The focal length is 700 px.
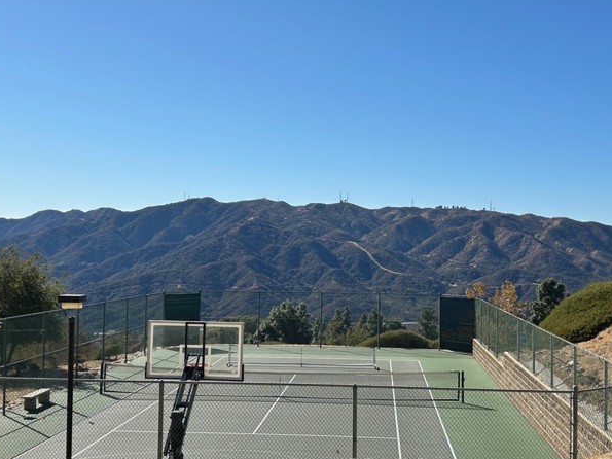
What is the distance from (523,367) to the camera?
19060mm

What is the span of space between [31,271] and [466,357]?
62.5 ft

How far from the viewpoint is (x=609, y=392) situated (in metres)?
12.3

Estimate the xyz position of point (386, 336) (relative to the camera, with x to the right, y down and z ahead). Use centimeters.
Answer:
(422, 560, 3650)

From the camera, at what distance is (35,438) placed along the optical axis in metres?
16.0

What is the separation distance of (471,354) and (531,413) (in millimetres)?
15706

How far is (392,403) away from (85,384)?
394 inches

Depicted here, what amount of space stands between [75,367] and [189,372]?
9696 millimetres

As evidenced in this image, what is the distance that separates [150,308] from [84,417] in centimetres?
1356

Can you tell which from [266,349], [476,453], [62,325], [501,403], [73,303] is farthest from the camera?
[266,349]

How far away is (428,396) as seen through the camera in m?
21.5

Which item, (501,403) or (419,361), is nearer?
(501,403)

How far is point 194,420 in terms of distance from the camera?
17.9 m

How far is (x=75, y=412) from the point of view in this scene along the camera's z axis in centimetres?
1880

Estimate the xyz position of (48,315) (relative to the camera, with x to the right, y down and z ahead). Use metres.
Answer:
(-8.46, 2.83, 22.81)

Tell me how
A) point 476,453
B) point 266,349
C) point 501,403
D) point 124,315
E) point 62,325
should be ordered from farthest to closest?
point 266,349
point 124,315
point 62,325
point 501,403
point 476,453

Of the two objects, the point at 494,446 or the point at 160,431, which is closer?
the point at 160,431

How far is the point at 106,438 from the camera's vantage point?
16.0 metres

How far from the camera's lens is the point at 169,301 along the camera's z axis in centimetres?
3456

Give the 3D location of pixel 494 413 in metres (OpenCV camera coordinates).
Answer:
(5.13, 5.01, 18.94)

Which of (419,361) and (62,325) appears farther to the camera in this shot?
(419,361)

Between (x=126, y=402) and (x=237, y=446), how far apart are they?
245 inches

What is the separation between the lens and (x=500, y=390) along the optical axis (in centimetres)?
1106
